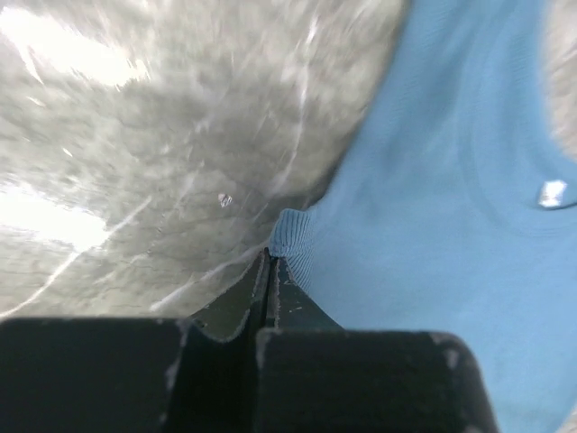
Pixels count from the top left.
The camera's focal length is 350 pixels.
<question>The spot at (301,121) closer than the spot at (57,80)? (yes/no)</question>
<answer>no</answer>
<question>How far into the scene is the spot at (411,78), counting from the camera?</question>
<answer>~170 millimeters</answer>
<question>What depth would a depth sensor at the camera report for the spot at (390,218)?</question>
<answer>~188 millimeters</answer>
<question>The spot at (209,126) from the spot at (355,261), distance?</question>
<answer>~102 millimeters</answer>
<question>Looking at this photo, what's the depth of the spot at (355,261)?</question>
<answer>~191 millimeters</answer>
